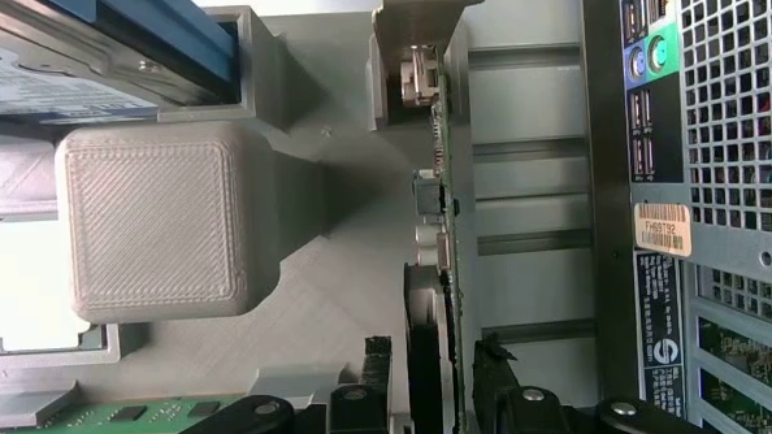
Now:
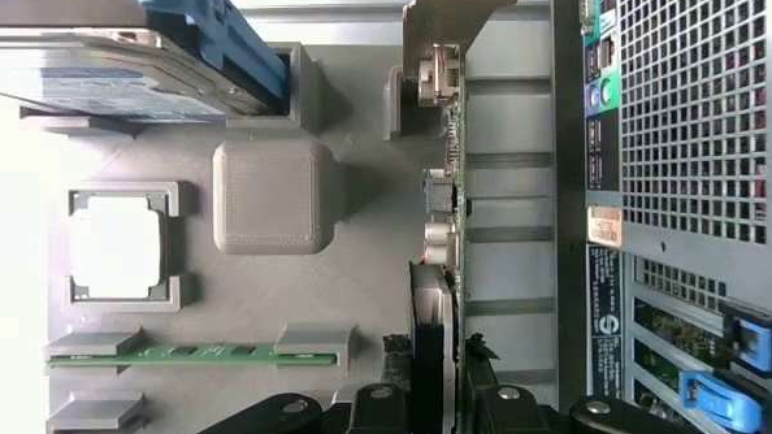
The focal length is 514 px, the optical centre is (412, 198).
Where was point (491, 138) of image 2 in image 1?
[502, 124]
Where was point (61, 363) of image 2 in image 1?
out of view
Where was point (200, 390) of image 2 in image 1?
out of view
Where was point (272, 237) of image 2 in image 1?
[162, 298]
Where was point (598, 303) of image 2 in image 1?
[651, 324]
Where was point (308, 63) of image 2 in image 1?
[266, 35]
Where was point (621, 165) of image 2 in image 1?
[687, 148]
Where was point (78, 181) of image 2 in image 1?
out of view
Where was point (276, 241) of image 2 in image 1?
[169, 304]
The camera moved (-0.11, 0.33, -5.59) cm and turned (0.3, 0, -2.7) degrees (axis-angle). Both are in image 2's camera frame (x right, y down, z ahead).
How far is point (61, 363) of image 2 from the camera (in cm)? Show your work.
In image 1: out of view, so can't triangulate
Depth ≈ 23.6 cm
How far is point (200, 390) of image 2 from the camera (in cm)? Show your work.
In image 1: out of view, so can't triangulate
Depth ≈ 26.8 cm
